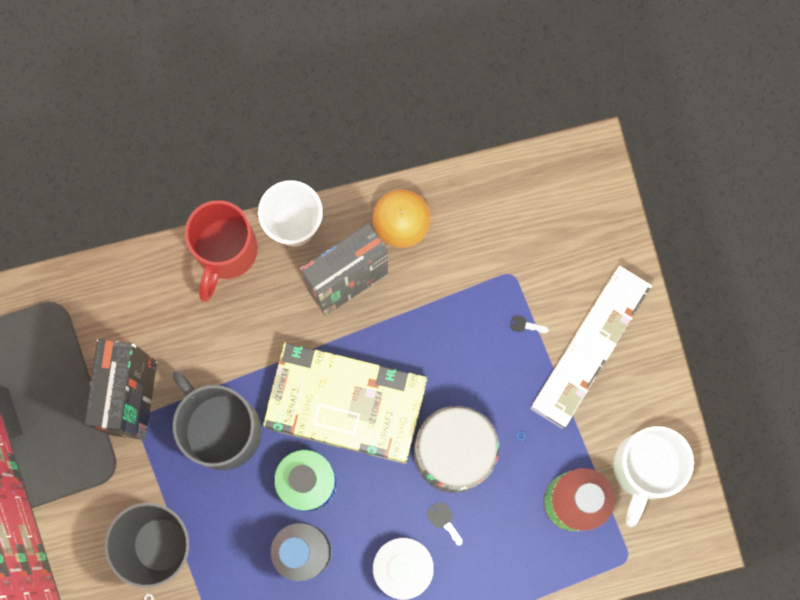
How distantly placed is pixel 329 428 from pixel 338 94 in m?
0.938

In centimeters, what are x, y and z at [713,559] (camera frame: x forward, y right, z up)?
(195.8, 35.5, -29.4)

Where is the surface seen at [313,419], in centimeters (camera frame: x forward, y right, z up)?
(191.6, -9.6, -13.2)

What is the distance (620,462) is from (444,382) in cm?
22.3

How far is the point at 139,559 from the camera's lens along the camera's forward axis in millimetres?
1951

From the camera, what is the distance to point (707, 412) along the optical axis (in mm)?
2662

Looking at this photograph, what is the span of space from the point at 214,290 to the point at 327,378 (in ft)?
0.559

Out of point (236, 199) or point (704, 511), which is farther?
point (236, 199)

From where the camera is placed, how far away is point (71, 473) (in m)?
1.959

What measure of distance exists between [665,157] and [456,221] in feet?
2.626

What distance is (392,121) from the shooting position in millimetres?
2724

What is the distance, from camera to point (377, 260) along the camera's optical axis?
1.856 meters

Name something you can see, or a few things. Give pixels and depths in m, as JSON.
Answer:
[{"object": "cup", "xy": [290, 213], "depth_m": 2.007}, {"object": "key", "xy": [524, 325], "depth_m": 1.991}]

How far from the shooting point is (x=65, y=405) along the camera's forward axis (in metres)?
1.969

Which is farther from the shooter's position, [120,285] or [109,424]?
[120,285]

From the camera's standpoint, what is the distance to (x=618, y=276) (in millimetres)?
1965

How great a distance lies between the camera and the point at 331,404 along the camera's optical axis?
6.295 ft

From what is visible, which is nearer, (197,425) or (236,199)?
(197,425)
